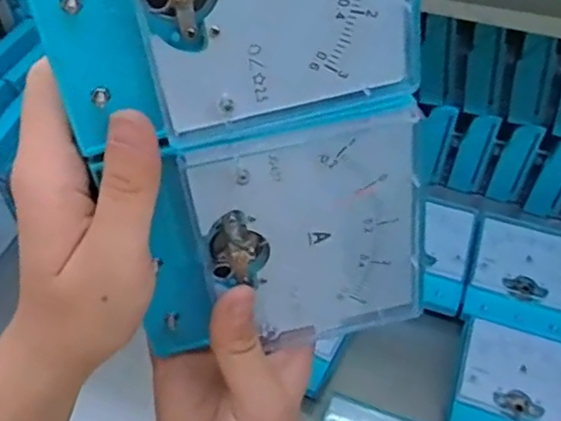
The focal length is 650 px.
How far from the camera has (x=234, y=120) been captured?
209 mm

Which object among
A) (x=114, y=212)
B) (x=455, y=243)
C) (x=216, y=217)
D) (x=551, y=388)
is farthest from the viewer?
(x=455, y=243)

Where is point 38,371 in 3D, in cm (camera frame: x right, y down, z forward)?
(-8.5, 5.6, 22.7)

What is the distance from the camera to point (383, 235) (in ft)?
0.821

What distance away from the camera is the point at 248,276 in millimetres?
251

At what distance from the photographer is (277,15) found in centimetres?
19.5

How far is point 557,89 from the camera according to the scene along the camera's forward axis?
59.5 cm

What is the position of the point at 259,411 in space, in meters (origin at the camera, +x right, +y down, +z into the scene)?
(-0.008, 0.074, 0.243)

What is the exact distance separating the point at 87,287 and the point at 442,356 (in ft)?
1.650

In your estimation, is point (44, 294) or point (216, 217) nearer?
point (44, 294)

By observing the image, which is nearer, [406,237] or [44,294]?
[44,294]

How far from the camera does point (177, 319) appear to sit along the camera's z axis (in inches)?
10.33

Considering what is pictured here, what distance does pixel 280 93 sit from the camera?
0.209 m

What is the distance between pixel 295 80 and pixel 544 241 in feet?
1.666

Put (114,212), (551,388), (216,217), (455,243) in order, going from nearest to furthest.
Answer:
(114,212)
(216,217)
(551,388)
(455,243)

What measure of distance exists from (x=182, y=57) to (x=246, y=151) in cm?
3.7

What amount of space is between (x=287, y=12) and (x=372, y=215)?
0.279 feet

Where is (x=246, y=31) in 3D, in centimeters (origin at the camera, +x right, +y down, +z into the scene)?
(-1.1, -5.5, 19.6)

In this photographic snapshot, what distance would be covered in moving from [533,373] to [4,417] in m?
0.459

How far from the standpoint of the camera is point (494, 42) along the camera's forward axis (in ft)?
1.893

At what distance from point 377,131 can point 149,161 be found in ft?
0.253

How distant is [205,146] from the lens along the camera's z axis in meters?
0.210
